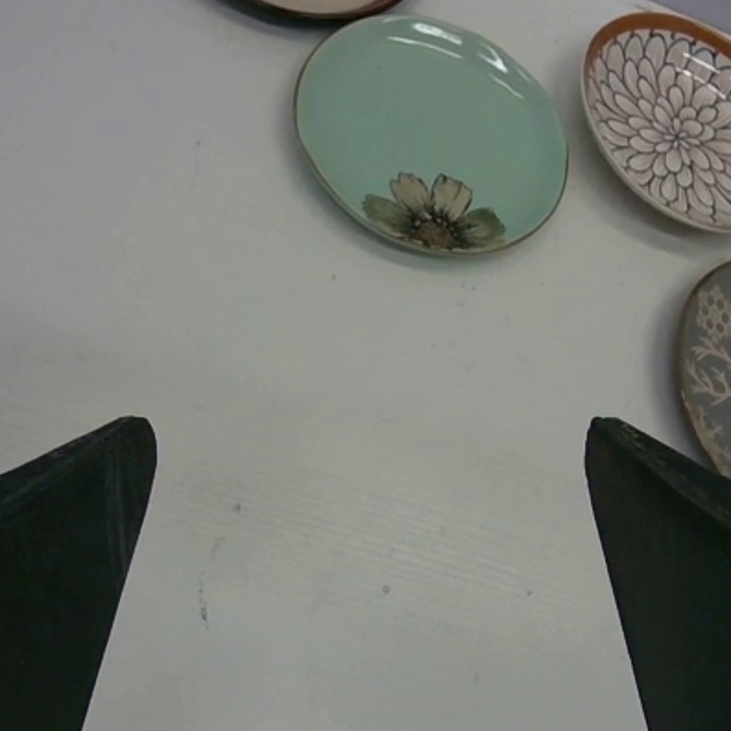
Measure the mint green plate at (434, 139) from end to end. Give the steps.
Real span: about 19.2 cm
Opposite edges: (330, 35), (528, 233)
Span in pixels = sqrt((528 - 330)^2 + (233 - 35)^2) = 280 px
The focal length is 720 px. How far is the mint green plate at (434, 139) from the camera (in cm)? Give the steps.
Depth = focal length * real span / span in pixels = 720 * 19.2 / 280 = 49.4 cm
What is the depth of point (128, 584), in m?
0.354
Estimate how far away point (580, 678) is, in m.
0.400
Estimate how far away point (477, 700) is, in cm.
38.0
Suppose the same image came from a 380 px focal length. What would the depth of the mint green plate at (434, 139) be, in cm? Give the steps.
Depth = focal length * real span / span in pixels = 380 * 19.2 / 280 = 26.1 cm
